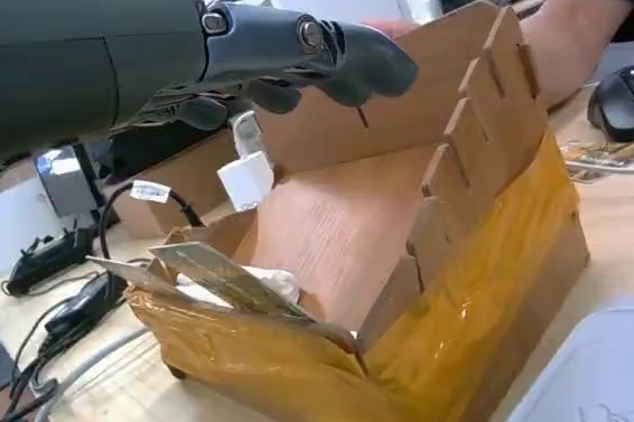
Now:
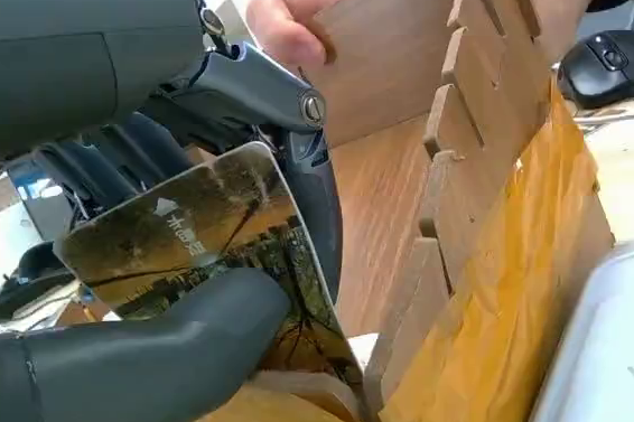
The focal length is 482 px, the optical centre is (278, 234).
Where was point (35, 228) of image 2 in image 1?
[50, 204]
